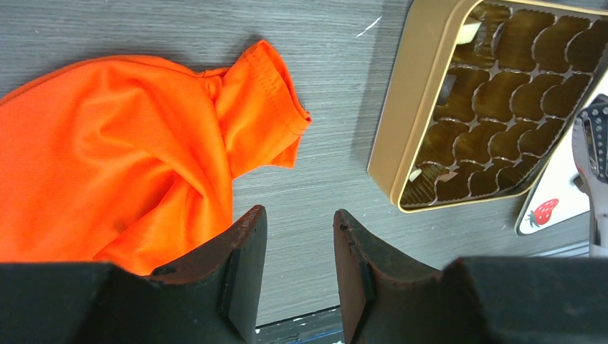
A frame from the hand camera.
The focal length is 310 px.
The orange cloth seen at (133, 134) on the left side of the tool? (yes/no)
yes
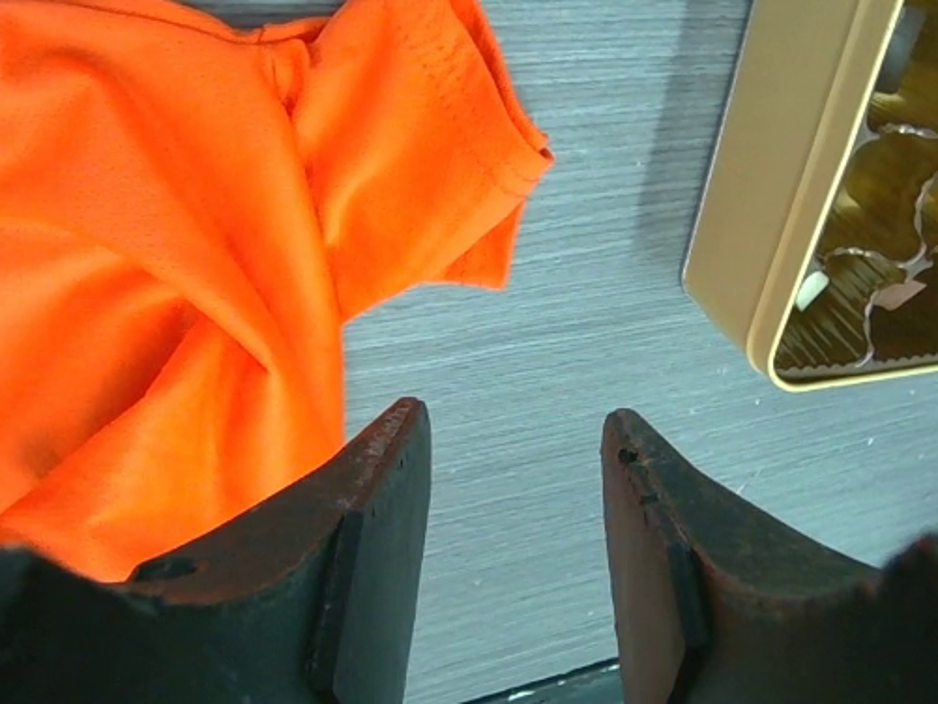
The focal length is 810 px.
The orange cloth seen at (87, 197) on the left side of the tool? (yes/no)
yes
